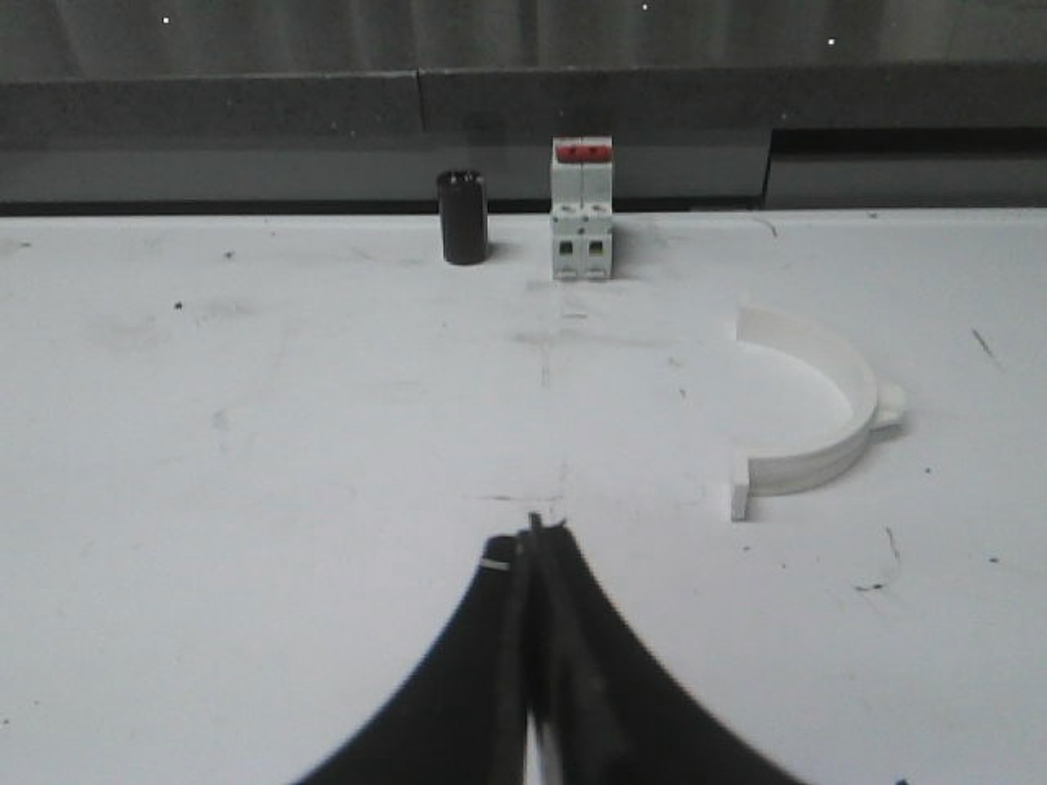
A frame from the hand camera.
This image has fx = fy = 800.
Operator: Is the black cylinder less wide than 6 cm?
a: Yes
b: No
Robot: a
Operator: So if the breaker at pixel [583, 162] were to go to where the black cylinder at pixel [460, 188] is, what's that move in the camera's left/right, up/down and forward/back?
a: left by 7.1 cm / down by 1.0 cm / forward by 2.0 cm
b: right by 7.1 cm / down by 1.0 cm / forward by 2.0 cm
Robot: a
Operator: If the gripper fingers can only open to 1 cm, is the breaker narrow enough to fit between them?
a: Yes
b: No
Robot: b
